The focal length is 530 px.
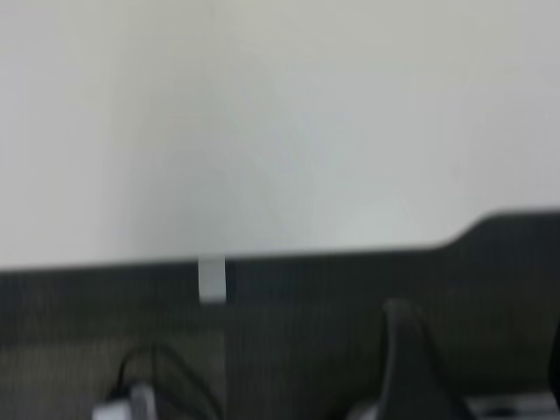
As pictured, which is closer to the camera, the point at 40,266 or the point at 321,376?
the point at 40,266

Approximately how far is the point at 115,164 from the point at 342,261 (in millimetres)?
914

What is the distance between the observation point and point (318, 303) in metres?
1.298

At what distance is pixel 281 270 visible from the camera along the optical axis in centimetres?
130.2

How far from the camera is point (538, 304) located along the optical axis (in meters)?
1.316

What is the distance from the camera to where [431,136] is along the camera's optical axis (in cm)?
46.4

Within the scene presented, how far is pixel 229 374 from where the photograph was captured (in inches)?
50.03

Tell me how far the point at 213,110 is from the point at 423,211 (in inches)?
7.82

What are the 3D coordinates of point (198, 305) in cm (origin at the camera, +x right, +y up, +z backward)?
(-21.1, -21.5, -128.7)

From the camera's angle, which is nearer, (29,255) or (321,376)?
(29,255)

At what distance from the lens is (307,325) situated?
1291 mm

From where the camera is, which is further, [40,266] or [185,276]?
[185,276]

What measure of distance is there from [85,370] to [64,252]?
36.62 inches

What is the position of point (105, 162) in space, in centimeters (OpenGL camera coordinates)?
(-15.3, 4.6, -45.6)

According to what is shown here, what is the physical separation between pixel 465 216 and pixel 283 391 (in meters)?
0.930

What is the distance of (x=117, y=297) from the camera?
1.284 meters

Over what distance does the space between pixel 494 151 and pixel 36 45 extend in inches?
16.05

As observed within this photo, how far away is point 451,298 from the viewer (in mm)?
1310

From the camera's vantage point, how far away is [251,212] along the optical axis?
451 millimetres

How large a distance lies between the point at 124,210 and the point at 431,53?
0.299 meters

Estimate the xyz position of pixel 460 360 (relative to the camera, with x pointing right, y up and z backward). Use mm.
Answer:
(417, -344, -1290)
